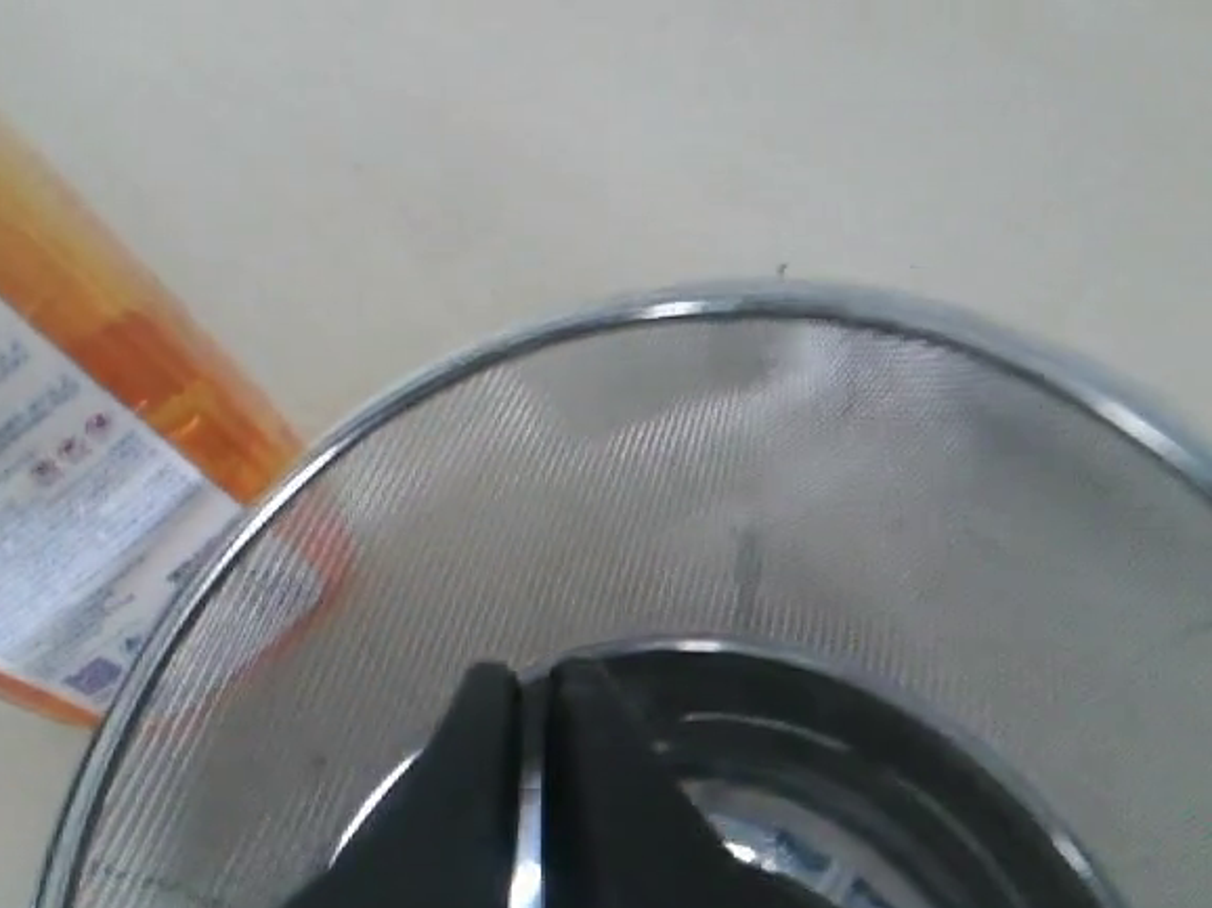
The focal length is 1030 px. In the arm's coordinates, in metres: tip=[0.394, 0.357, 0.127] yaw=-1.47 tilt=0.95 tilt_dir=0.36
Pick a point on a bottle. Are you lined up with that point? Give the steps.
Bottle: at (68, 439)
Spot straight below the gripper: (724, 904)
Error right in the picture ≈ -0.099 m
Error up in the picture ≈ 0.069 m
Picture right, in the arm's axes = (cos(yaw), sin(yaw)) = (cos(-1.47), sin(-1.47)) = (0.101, -0.995)
Picture up, in the arm's axes = (-sin(yaw), cos(yaw)) = (0.995, 0.101)
Move = error right × picture right + error up × picture up = -0.099 × (0.101, -0.995) + 0.069 × (0.995, 0.101) = (0.059, 0.105) m
New position = tip + move = (0.394, 0.357) + (0.059, 0.105) = (0.453, 0.462) m
Length of the move = √(0.059² + 0.105²) = 0.120 m
Lined up (within 0.02 m)? 0.120 ≥ 0.02, so no
